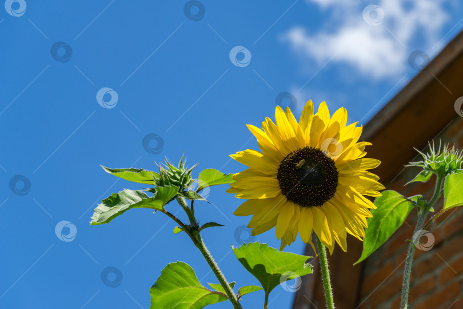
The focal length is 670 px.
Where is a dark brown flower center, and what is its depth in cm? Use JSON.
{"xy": [308, 177], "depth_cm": 77.5}
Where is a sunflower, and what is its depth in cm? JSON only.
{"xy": [307, 178], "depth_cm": 77.6}
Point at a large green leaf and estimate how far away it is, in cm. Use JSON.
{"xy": [129, 203], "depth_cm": 61.9}
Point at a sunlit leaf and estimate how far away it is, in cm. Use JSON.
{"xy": [385, 220], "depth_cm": 75.9}
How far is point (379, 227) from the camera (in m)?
0.759
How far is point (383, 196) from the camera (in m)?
0.747
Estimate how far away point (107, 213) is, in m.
0.604
